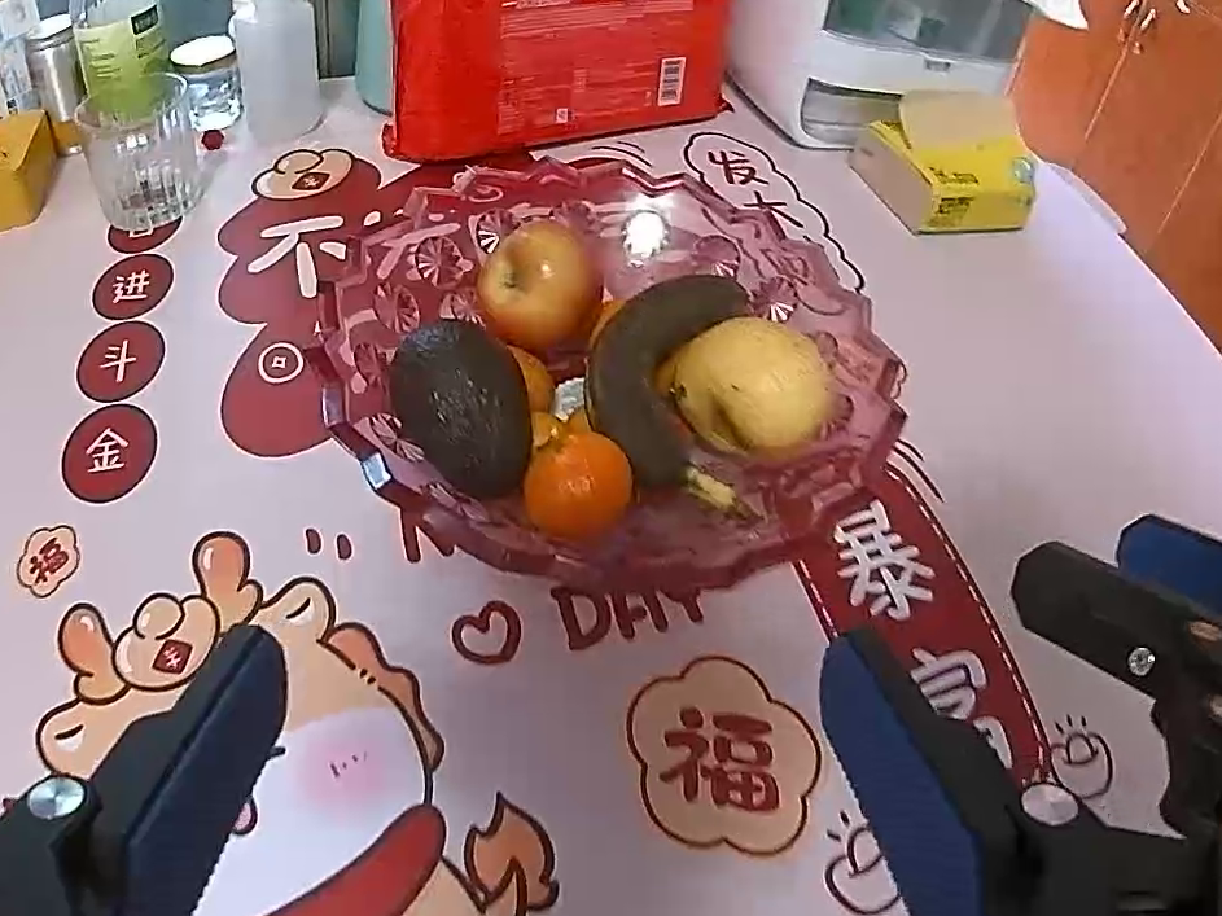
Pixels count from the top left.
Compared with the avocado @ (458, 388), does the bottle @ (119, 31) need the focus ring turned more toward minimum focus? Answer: no
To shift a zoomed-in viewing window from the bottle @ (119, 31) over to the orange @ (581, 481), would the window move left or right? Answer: right
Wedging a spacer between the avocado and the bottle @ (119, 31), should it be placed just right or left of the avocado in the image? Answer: left
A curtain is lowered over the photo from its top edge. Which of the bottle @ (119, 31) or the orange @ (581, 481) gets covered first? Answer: the bottle
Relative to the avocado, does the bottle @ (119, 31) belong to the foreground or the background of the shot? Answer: the background
